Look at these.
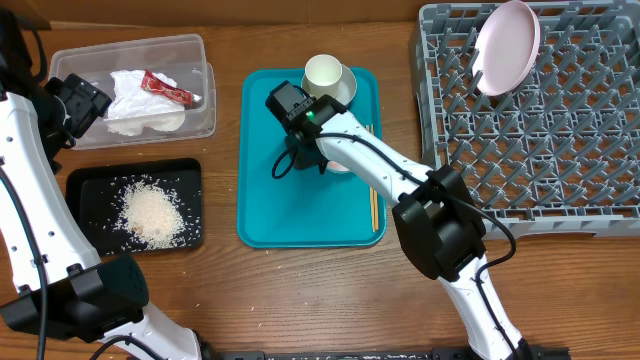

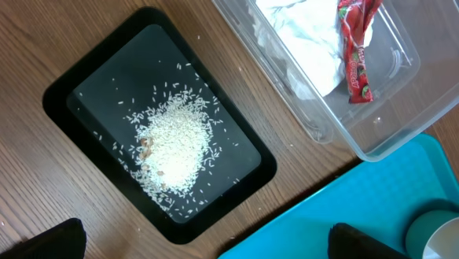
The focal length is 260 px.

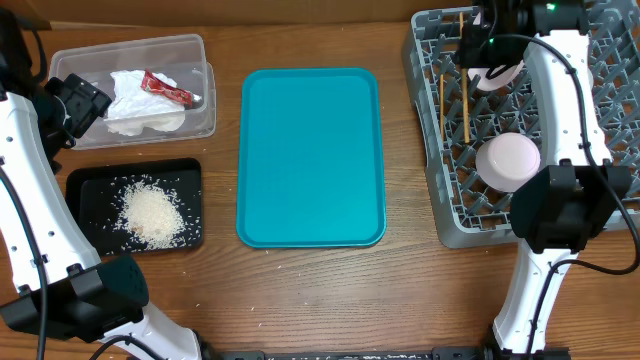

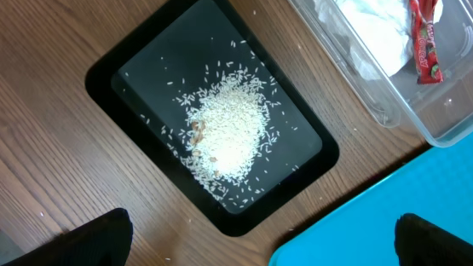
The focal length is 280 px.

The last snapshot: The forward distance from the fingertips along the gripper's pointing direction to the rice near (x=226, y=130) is 25.8 centimetres.
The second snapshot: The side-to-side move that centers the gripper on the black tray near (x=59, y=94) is 20.0 centimetres to the left.
